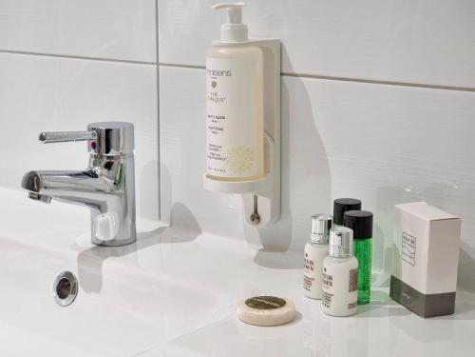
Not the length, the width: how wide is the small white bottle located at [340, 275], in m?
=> Roughly 0.030 m.
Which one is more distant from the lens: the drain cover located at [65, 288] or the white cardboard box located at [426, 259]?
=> The drain cover sits farther back.
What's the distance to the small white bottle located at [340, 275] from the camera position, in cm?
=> Approximately 110.0 cm.
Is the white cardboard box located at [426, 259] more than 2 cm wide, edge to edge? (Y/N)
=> Y.
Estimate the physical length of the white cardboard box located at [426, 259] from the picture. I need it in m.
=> Approximately 0.098 m.
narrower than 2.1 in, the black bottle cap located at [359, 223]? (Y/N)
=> Y.
